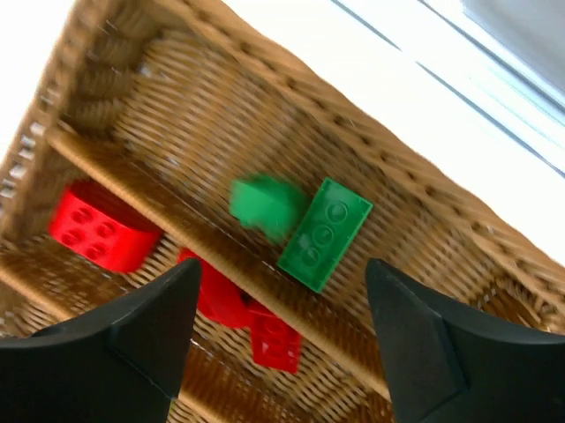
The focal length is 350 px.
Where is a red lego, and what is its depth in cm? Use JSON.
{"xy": [93, 222], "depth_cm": 20.2}
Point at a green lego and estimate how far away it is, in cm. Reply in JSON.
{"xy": [336, 215], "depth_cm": 20.7}
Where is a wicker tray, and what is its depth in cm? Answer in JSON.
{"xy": [165, 101], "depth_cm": 21.7}
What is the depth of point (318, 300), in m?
0.23
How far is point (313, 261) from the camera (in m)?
0.21
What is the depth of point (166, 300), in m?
0.11
